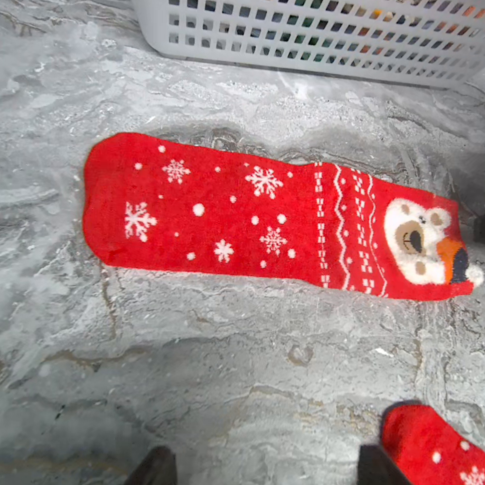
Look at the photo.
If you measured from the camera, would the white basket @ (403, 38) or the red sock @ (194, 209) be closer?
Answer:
The red sock is closest.
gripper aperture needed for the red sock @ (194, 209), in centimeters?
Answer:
7.5 cm or so.
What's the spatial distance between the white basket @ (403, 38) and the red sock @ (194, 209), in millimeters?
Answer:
They're about 193 mm apart.
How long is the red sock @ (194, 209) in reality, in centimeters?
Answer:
About 24.7 cm, I think.
